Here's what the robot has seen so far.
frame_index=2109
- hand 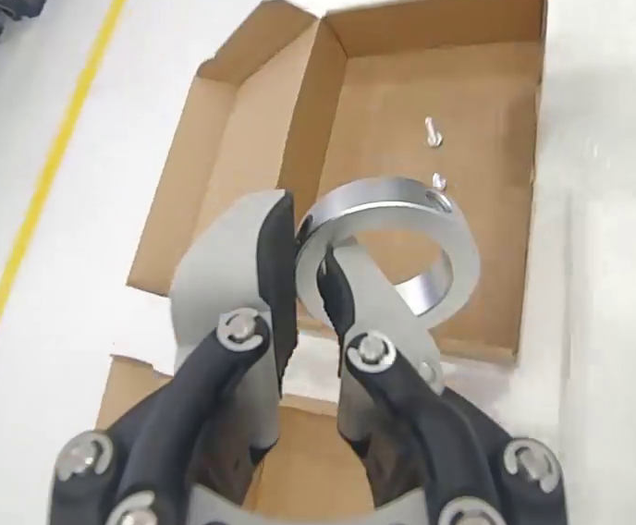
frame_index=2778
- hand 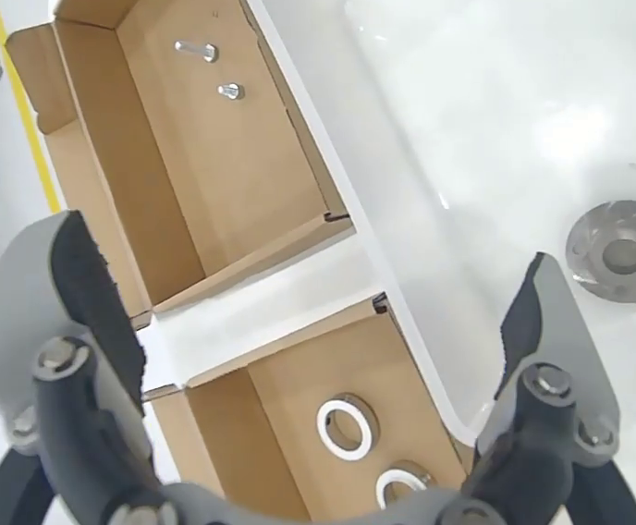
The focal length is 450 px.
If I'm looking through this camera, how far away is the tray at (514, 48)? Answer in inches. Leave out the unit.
10.1
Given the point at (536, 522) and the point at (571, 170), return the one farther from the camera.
point at (571, 170)
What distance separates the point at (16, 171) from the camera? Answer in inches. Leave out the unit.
89.7
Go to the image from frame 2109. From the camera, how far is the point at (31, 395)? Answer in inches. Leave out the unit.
61.2
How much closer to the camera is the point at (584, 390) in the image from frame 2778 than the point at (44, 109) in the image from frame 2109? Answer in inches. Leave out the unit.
78.4
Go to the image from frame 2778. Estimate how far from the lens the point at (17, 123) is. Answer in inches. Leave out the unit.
86.3
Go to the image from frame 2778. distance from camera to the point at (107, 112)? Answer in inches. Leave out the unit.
16.8
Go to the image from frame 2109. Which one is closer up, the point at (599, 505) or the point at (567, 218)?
point at (599, 505)
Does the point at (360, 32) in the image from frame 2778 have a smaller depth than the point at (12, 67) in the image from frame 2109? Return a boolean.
True
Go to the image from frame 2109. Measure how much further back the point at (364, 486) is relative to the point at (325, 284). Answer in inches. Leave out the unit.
9.8
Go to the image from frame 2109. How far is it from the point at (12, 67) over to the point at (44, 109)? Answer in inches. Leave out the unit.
22.9
